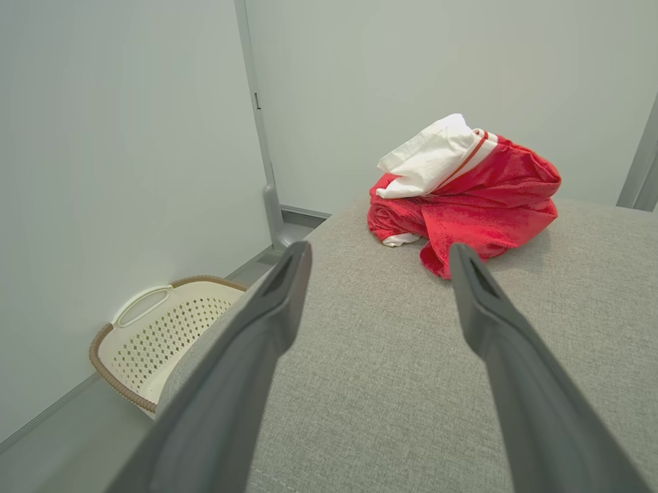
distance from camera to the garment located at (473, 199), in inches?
roughly 12.7in
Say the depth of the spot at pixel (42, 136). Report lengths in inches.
roughly 18.7in
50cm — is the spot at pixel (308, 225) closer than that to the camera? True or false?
false
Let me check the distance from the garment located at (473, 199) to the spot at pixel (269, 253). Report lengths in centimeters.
roughly 68.0cm
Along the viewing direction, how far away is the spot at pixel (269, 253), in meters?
roughly 0.928m
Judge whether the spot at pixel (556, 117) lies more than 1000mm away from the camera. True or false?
false
